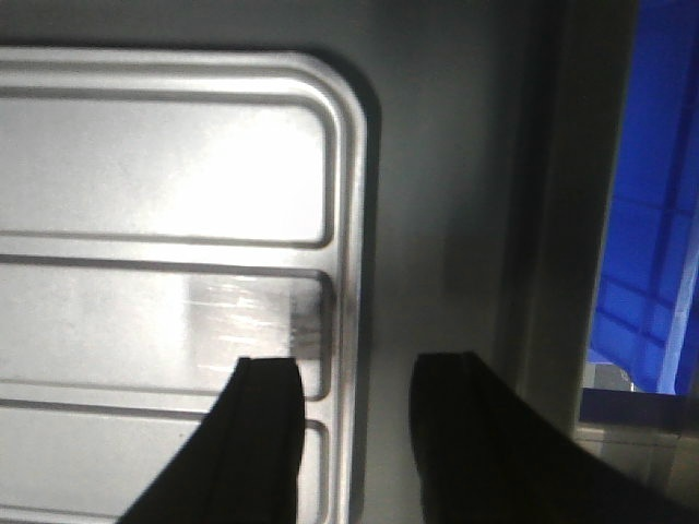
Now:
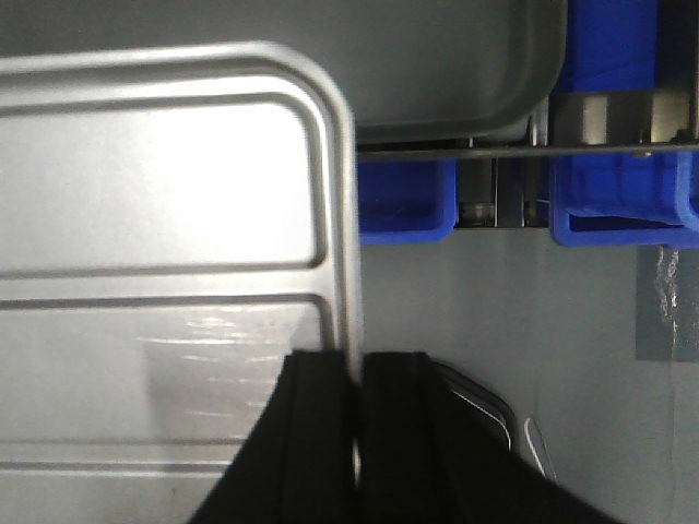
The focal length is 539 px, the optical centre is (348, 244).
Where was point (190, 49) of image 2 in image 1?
[200, 60]
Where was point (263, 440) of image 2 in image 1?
on the gripper
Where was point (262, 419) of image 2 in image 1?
on the gripper
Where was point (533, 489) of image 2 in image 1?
on the gripper
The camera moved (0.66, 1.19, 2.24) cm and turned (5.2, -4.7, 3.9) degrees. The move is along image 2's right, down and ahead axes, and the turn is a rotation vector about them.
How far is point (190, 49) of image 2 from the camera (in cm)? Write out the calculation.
Match in image 1: (200, 60)
Lens distortion: small
Corrected for the turn = (200, 60) rotated by (-5.2, 4.7, -3.9) degrees = (240, 125)
Disparity in y = 125 - 49 = 76 px
Pixels from centre = 125 - 244 = -119 px
Depth = (focal length * move down - pixels from centre * move ahead) / disparity = (539 * 1.19 - (-119) * 2.24) / 76 = (641.41 - (-266.56)) / 76 = 907.97 / 76 = 11.9 cm
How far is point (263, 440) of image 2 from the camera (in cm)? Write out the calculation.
Match in image 1: it moves with the camera, so can't triangulate
Depth by eye ~ 8.5 cm
